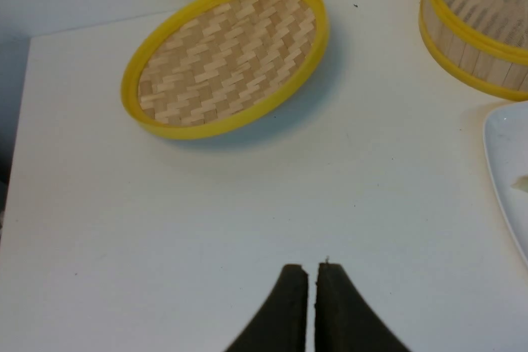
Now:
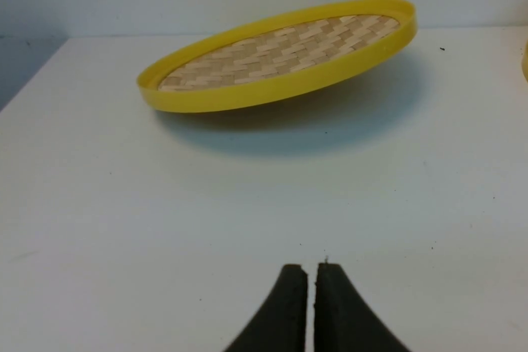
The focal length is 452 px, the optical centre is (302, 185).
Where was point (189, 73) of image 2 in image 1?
[156, 74]
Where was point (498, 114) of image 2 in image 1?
[398, 77]
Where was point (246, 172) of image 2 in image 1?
[225, 164]
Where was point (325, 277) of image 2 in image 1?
on the gripper
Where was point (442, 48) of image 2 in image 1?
[355, 5]
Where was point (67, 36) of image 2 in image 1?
[28, 36]
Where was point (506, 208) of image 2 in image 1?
[401, 166]
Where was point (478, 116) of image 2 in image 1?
[384, 81]
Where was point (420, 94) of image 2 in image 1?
[341, 63]
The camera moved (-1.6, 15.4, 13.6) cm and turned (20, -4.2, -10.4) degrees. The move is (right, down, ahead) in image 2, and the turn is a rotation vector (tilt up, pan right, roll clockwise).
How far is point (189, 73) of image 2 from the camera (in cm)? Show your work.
In image 1: (156, 74)
Lens distortion: small
Without the rotation = (156, 74) rotated by (-20, 4.2, 10.4) degrees = (203, 214)
Parallax in y = 214 − 73 = 141 px
Pixels from centre = 214 − 185 = 29 px
Depth = (focal length × move down − pixels from centre × move ahead) ÷ parallax = (452 × 15.4 − 29 × 13.6) ÷ 141 = (6960.8 − 394.4) ÷ 141 = 6566.4 ÷ 141 = 46.6 cm
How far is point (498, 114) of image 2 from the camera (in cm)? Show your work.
In image 1: (398, 77)
Lens distortion: small
Without the rotation = (398, 77) rotated by (-20, 4.2, 10.4) degrees = (435, 258)
Parallax in y = 258 − 114 = 144 px
Pixels from centre = 258 − 185 = 73 px
Depth = (focal length × move down − pixels from centre × move ahead) ÷ parallax = (452 × 15.4 − 73 × 13.6) ÷ 144 = (6960.8 − 992.8) ÷ 144 = 5968 ÷ 144 = 41.4 cm
